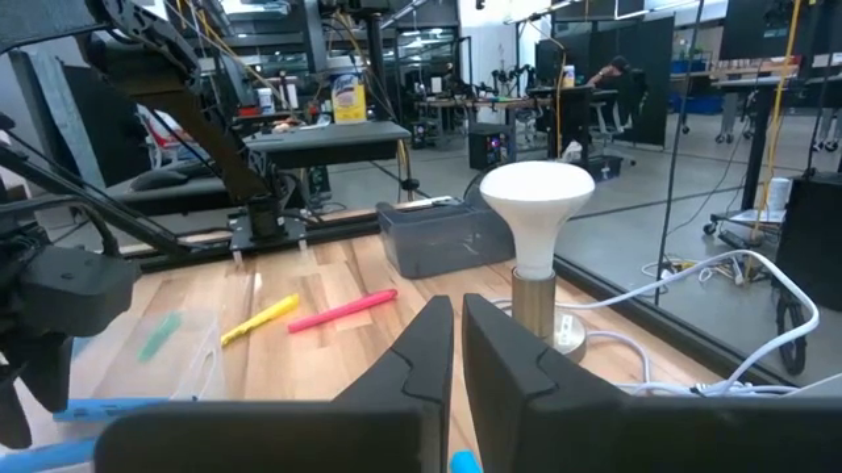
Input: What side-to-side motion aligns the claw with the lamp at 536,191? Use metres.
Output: right: 0.083
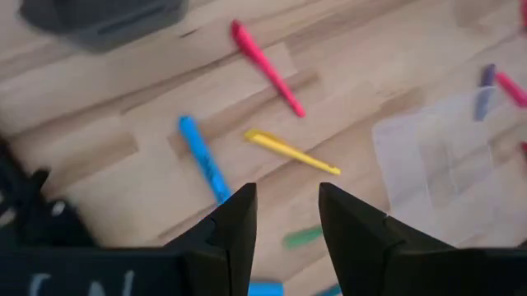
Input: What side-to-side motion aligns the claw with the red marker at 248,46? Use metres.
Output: left: 0.031
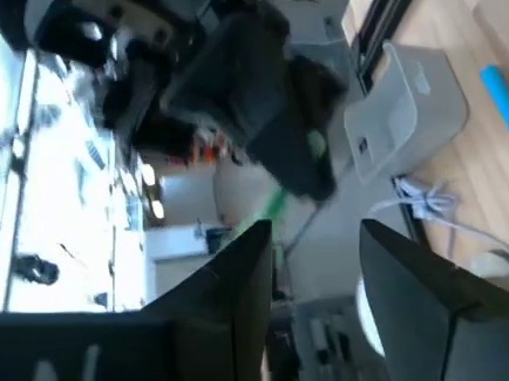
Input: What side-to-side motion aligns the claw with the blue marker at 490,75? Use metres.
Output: right: 0.218
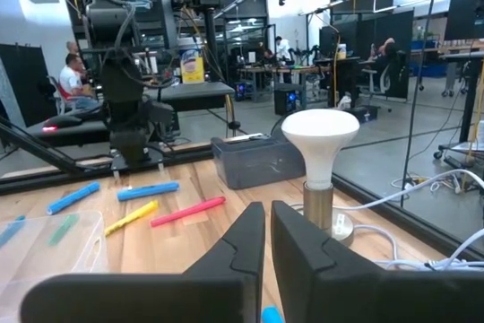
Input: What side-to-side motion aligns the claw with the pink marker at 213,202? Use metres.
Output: left: 0.059
